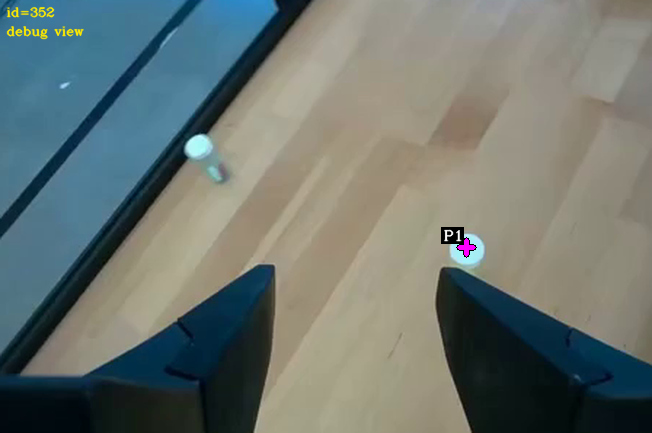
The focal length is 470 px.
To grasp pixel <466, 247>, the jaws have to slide right.
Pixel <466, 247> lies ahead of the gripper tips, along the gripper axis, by 9.6 inches.
